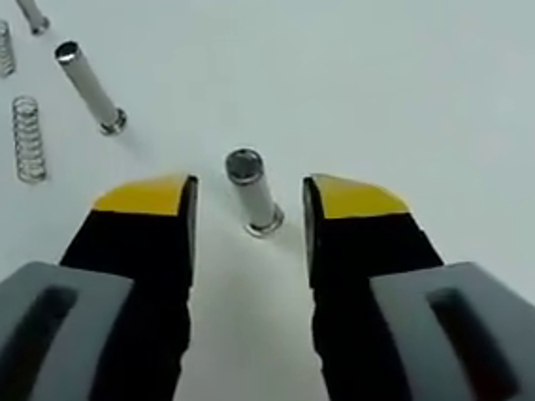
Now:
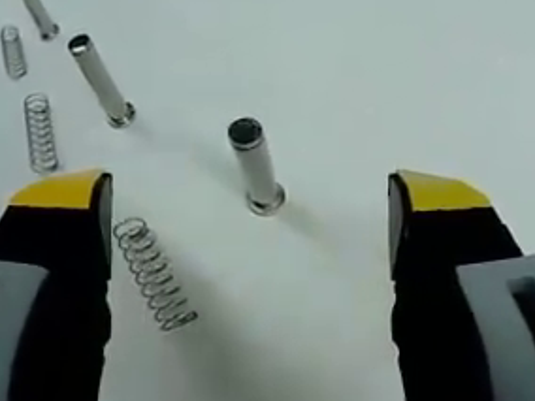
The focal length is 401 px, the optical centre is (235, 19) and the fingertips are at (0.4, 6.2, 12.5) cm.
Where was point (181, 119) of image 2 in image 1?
[173, 128]
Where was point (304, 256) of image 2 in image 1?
[298, 276]
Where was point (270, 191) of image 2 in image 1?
[267, 214]
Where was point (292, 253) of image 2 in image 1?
[287, 273]
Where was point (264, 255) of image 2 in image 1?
[259, 274]
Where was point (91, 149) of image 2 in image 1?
[81, 157]
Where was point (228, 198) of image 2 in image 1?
[225, 219]
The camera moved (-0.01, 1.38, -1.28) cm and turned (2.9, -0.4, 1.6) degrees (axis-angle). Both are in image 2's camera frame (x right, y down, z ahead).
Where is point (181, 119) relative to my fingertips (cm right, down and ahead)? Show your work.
Same point in image 1: (173, 128)
Lens distortion: small
Corrected for the turn = (173, 128) rotated by (-2.9, 0.4, -1.6) degrees = (178, 152)
Shift in y = 152 - 119 = 33 px
Pixels from centre = 152 - 19 = 133 px
Depth = (focal length × move down - pixels from centre × move ahead) / shift = (401 × 1.38 - 133 × (-1.28)) / 33 = (553.38 - (-170.24)) / 33 = 723.62 / 33 = 21.9 cm
Right of the camera ≈ -3.0 cm
Down from the camera ≈ 5.7 cm
Offset = (right, down, depth) - fingertips = (-3.0, 5.7, 21.9) - (0.4, 6.2, 12.5) = (-3.4, -0.5, 9.4) cm
Between the fingers? no
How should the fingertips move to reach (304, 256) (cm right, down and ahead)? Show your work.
Same point in image 1: (298, 276)
Lens distortion: too large to triangulate
Estimated depth ≈ 14.2 cm
Right of the camera ≈ 2.8 cm
Down from the camera ≈ 9.8 cm
Offset = (right, down, depth) - fingertips = (2.8, 9.8, 14.2) - (0.4, 6.2, 12.5) = (2.4, 3.6, 1.7) cm
Between the fingers? no
